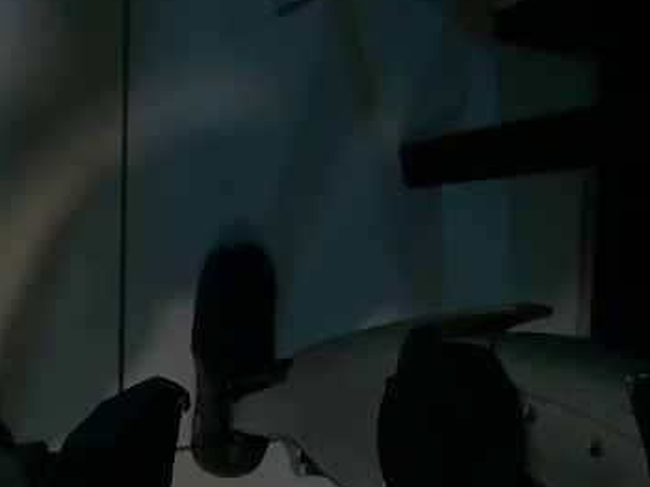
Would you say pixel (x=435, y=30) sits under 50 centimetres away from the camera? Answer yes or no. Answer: no
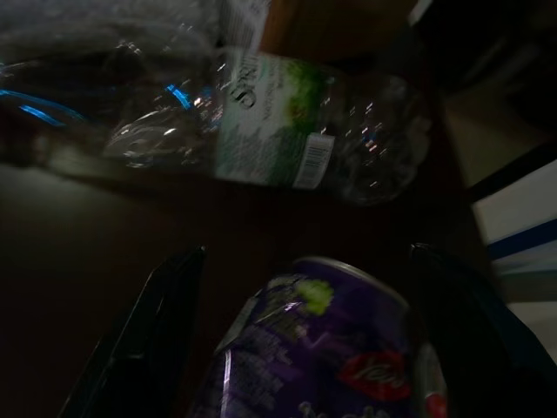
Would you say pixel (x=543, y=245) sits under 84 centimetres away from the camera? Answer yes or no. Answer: yes
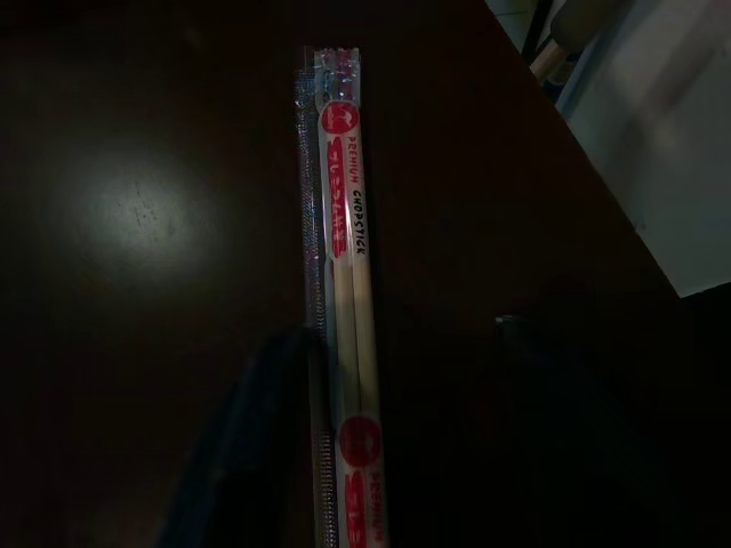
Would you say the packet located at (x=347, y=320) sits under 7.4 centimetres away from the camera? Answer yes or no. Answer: no
